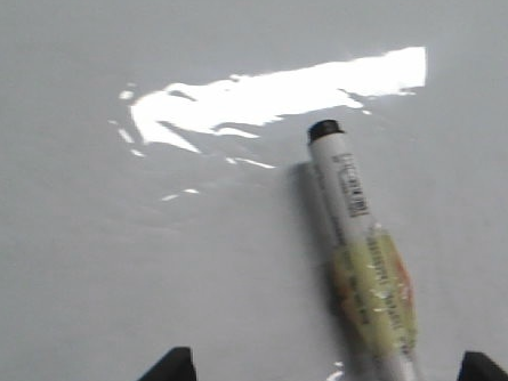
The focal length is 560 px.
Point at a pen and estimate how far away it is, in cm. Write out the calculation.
Location: (370, 275)
Endpoints: (341, 302), (408, 278)
Span in the image = √((408 − 341)² + (302 − 278)²) = 71 px
Physical span ≈ 2.7 cm
Depth = focal length × physical span ÷ span in the image = 560 × 2.7 ÷ 71 = 21.3 cm
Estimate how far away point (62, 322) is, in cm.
20.0
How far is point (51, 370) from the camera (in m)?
0.196
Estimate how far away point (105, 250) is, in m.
0.208
